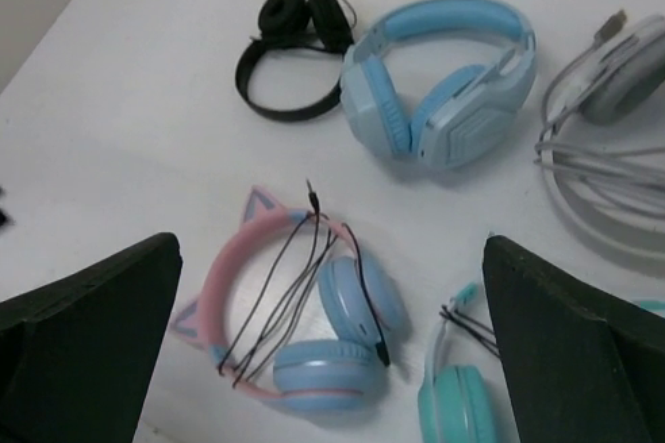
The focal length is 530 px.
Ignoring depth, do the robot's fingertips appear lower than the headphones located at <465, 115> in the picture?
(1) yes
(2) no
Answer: 1
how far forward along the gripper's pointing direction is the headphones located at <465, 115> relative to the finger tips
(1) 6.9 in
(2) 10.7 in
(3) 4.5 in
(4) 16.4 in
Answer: 2
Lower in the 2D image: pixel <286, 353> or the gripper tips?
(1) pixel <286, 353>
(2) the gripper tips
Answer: 1
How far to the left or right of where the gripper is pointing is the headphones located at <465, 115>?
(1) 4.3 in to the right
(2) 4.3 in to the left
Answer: 1
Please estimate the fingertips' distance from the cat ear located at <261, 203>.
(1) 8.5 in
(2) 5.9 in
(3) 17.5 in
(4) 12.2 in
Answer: 3
